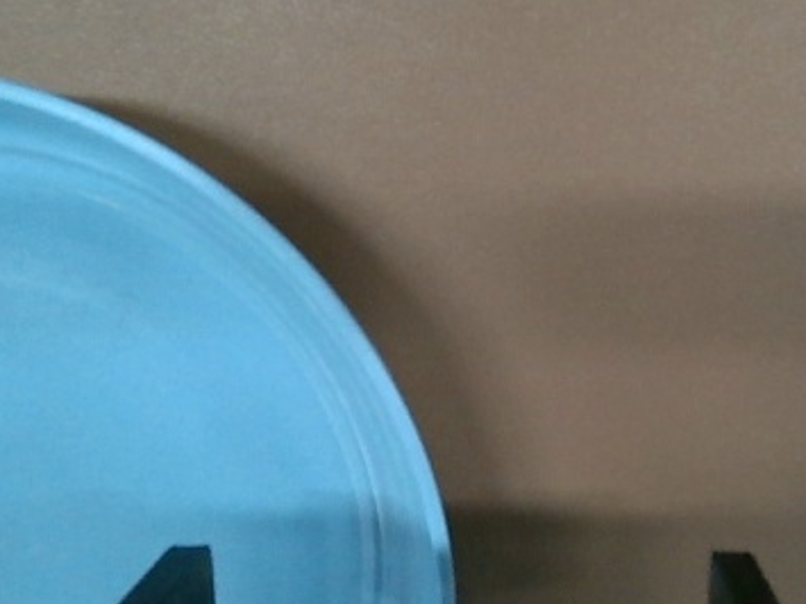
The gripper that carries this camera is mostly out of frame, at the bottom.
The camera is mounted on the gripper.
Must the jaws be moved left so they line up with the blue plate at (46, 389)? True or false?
True.
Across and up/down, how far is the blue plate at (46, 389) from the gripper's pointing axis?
3.4 inches left and 1.2 inches up.
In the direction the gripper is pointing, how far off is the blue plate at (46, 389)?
About 0.6 inches.
